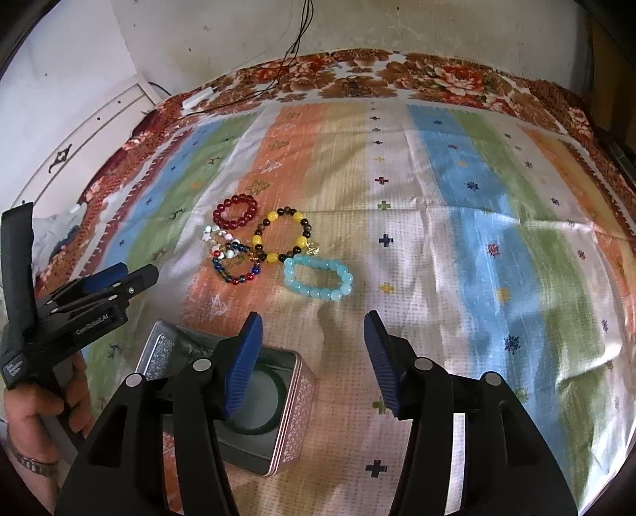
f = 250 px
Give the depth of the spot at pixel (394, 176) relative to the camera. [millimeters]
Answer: 335 millimeters.
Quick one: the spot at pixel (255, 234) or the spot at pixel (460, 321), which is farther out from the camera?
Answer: The spot at pixel (255, 234).
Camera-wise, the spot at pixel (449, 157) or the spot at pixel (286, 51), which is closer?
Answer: The spot at pixel (449, 157).
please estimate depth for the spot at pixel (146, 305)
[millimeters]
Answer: 267 millimeters.
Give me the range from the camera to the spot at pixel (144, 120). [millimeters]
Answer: 761 millimeters.
